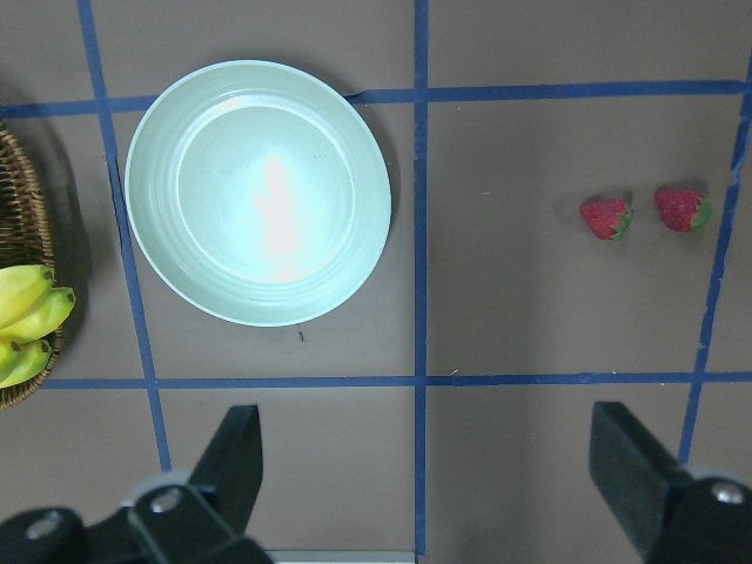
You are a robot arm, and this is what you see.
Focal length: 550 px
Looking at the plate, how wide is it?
195 mm
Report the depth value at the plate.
423 mm
